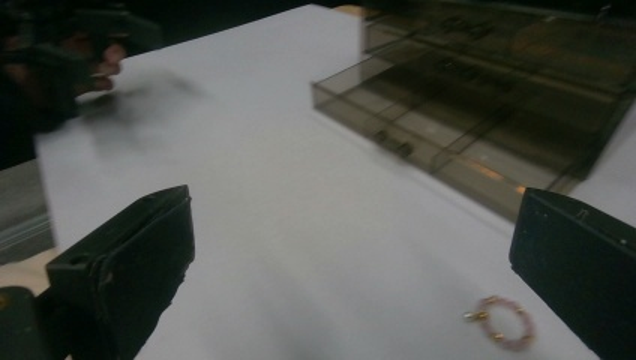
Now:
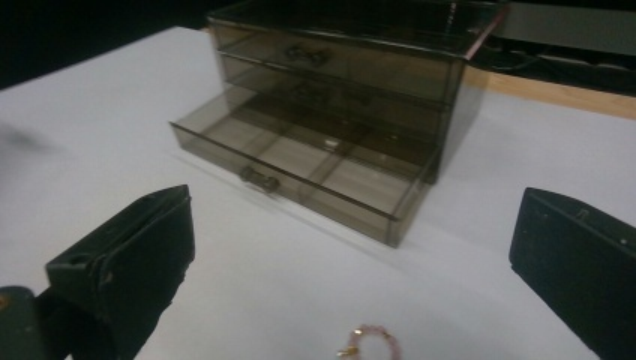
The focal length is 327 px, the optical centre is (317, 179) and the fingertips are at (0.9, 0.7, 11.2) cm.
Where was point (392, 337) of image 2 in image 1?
[526, 313]
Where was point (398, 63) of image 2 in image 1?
[575, 40]
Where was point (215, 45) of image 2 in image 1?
[363, 16]
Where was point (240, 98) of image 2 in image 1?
[375, 69]
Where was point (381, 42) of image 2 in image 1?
[560, 16]
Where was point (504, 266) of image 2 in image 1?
out of view
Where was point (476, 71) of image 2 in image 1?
out of view
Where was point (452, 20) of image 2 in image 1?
out of view
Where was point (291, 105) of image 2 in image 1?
[427, 81]
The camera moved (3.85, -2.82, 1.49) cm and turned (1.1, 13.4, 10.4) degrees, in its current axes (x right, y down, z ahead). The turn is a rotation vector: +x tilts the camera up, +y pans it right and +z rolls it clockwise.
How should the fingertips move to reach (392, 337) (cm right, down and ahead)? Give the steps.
In image 1: (526, 313)
Lens distortion: small
With the camera's turn undone = (526, 313) rotated by (-1.1, -13.4, -10.4) degrees = (450, 275)
Parallax in y = 275 - 337 = -62 px
Pixels from centre = 275 - 179 = 96 px
Depth = (focal length * move down - pixels from centre * move ahead) / parallax = (327 * (-2.82) - 96 * 1.49) / (-62) = (-922.14 - 143.04) / (-62) = -1065.18 / (-62) = 17.2 cm
Right of the camera = (x - centre x) * depth / focal length = (392 - 317) * 17.2 / 327 = 3.9 cm
Down from the camera = (y - centre y) * depth / focal length = (337 - 179) * 17.2 / 327 = 8.3 cm
Offset = (right, down, depth) - fingertips = (3.9, 8.3, 17.2) - (0.9, 0.7, 11.2) = (3.0, 7.6, 6.0) cm
Between the fingers? no
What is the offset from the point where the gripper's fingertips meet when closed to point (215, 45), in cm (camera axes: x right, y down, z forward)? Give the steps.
In image 1: (363, 16)
Lens distortion: small
With the camera's turn undone = (363, 16) rotated by (-1.1, -13.4, -10.4) degrees = (257, 24)
Parallax in x = 257 - 215 = 42 px
Pixels from centre = 257 - 317 = -60 px
Depth = (focal length * move right - pixels from centre * move ahead) / parallax = (327 * 3.85 - (-60) * 1.49) / 42 = (1258.95 - (-89.4)) / 42 = 1348.35 / 42 = 32.1 cm
Right of the camera = (x - centre x) * depth / focal length = (215 - 317) * 32.1 / 327 = -10.0 cm
Down from the camera = (y - centre y) * depth / focal length = (45 - 179) * 32.1 / 327 = -13.2 cm
Offset = (right, down, depth) - fingertips = (-10.0, -13.2, 32.1) - (0.9, 0.7, 11.2) = (-10.9, -13.9, 20.9) cm
Between the fingers? no
